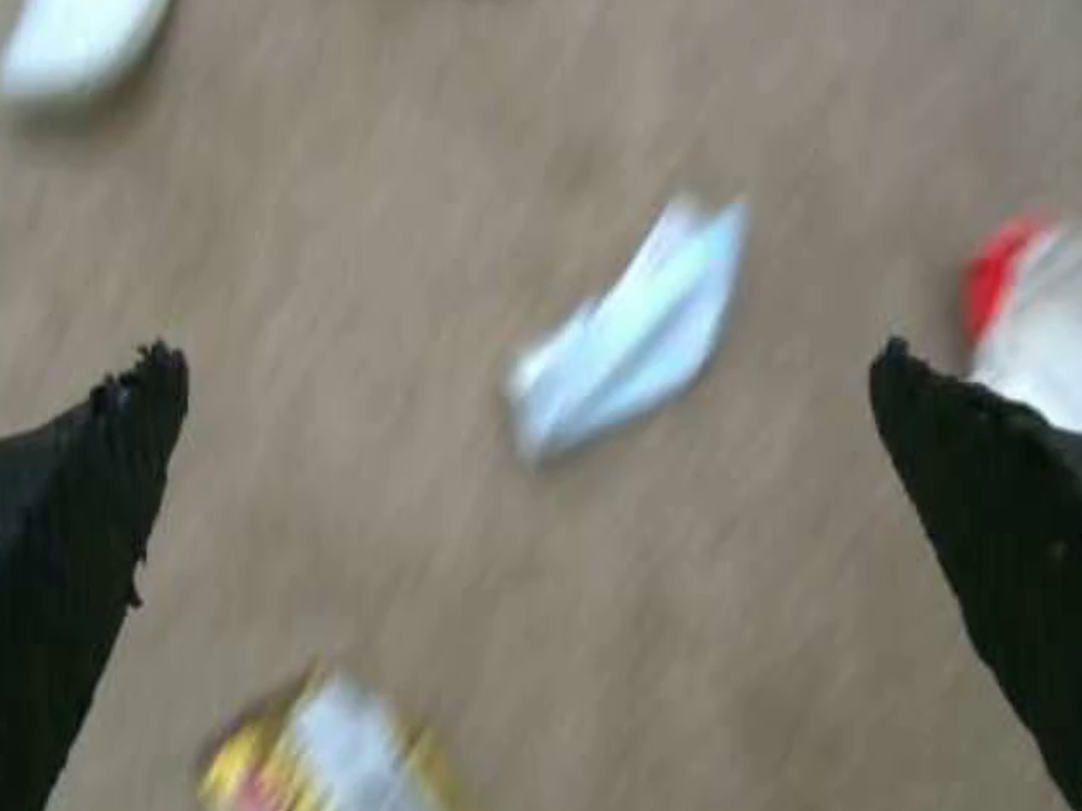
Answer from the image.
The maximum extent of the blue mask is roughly 17.6 cm.
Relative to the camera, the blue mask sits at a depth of 41.4 cm.
